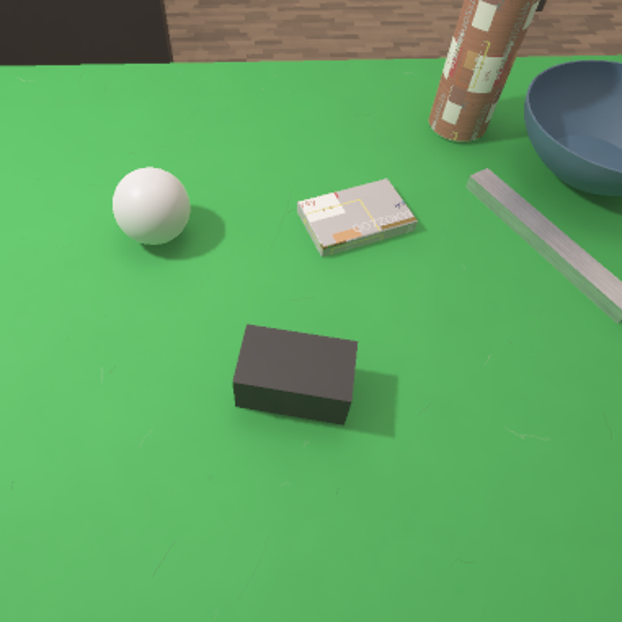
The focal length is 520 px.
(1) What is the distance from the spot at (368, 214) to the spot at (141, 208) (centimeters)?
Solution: 17.4 cm.
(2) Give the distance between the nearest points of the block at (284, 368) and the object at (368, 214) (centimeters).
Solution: 9.1 cm.
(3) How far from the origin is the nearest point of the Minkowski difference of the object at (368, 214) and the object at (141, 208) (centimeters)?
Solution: 8.6 cm.
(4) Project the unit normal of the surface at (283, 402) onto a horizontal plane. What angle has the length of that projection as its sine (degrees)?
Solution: 90°.
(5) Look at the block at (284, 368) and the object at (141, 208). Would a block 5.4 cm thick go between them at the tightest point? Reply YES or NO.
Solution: YES.
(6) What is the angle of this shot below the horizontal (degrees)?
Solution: 56°.
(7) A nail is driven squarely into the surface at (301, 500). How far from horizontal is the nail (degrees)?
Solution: 90°.
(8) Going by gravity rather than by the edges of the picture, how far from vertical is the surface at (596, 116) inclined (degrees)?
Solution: 46°.
